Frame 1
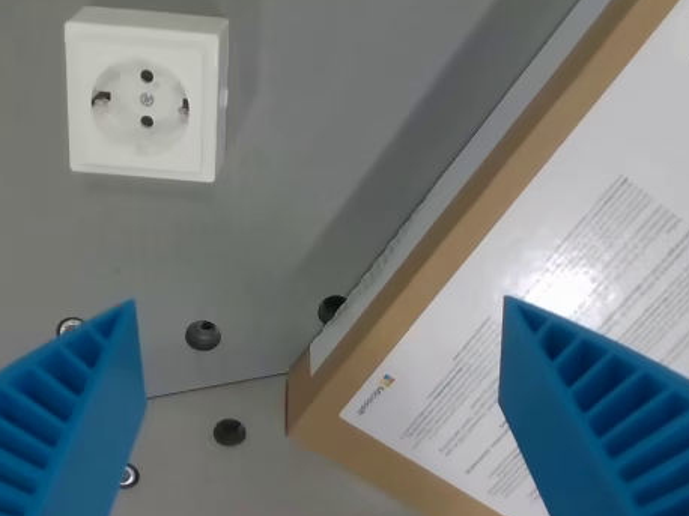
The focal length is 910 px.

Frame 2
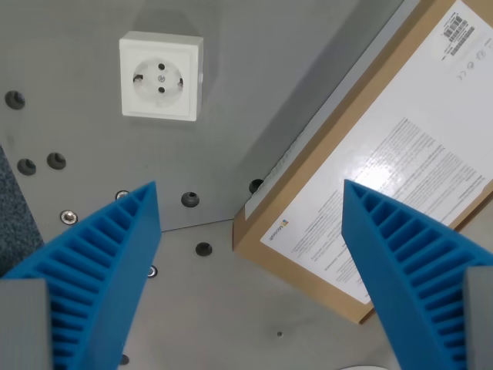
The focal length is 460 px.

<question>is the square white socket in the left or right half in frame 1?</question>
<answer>Left</answer>
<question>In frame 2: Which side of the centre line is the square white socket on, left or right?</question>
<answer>Left</answer>
